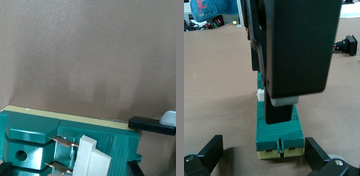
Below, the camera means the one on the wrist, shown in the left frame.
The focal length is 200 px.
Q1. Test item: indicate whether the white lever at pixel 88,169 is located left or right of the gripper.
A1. Relative to my fingers, the white lever at pixel 88,169 is on my right.

